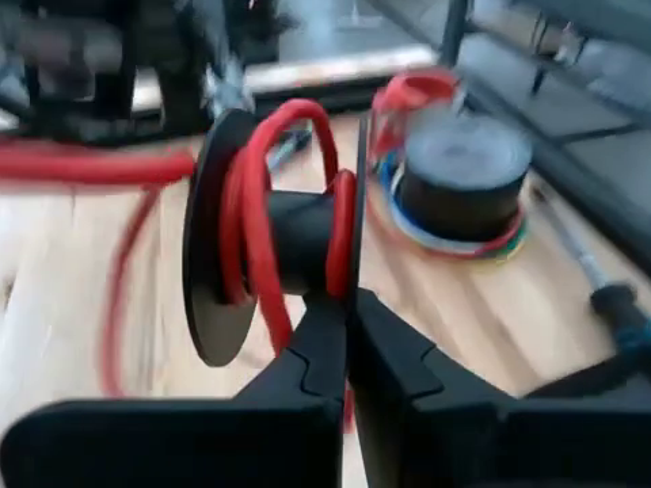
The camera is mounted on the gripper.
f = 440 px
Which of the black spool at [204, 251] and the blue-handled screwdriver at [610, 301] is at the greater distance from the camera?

the blue-handled screwdriver

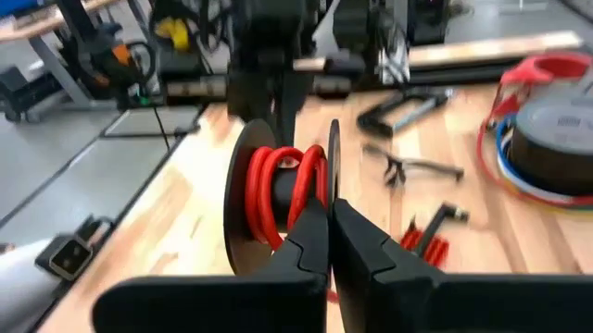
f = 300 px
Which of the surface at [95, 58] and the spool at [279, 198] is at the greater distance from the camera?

the surface at [95, 58]

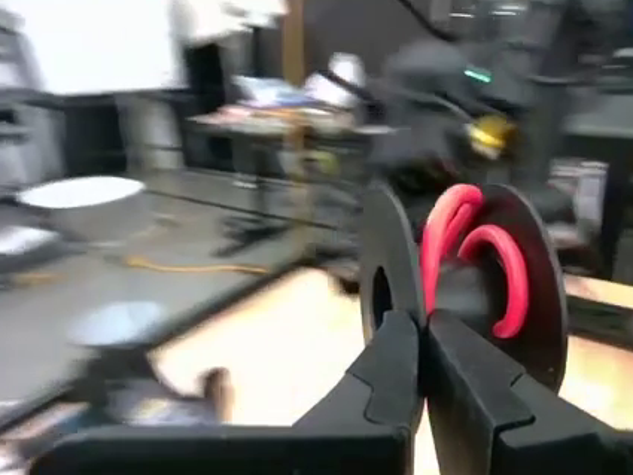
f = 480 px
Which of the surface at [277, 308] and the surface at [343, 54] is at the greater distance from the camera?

the surface at [343, 54]

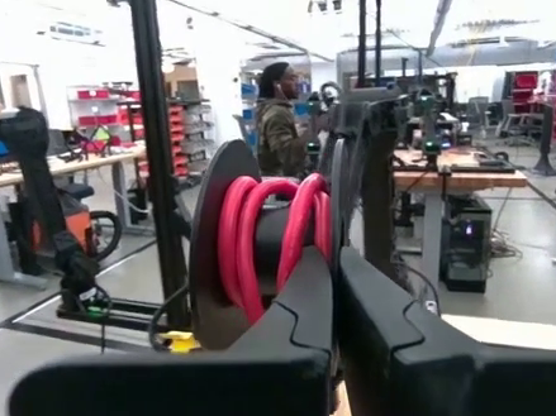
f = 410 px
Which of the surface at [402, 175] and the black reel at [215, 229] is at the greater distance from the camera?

the surface at [402, 175]

